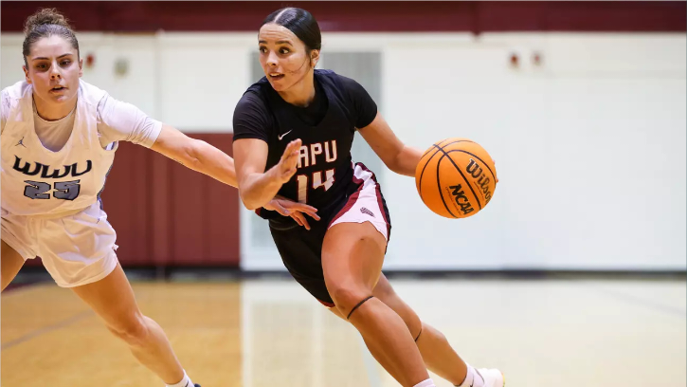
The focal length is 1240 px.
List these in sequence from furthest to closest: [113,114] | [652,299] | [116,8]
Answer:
[116,8]
[652,299]
[113,114]

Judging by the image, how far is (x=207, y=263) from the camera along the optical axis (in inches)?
766

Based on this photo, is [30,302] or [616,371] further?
[30,302]

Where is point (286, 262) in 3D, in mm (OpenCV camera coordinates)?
(-285, 344, 6234)

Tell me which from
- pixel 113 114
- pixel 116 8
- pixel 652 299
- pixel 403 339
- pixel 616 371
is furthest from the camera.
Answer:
pixel 116 8

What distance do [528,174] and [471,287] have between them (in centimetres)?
268

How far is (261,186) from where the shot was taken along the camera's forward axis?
489 cm

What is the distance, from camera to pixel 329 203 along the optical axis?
236 inches

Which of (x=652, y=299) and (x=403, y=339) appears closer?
(x=403, y=339)

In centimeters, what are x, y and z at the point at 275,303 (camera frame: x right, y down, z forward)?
(-81, 129, 1472)

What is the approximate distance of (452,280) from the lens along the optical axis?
19.1 meters

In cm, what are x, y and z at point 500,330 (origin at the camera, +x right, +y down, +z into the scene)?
(143, 125, 1134)

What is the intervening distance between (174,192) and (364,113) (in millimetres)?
13584

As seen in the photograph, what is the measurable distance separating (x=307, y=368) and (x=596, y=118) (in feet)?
37.5

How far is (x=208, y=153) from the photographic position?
6.18m

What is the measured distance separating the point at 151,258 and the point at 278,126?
14173 mm

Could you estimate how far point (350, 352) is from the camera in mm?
9820

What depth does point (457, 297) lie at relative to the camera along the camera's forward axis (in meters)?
15.6

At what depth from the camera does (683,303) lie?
47.4ft

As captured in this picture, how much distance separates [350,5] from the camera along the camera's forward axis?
19.2 m

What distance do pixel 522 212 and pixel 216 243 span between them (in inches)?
188

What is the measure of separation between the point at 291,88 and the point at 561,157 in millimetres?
14019

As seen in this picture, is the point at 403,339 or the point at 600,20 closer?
the point at 403,339
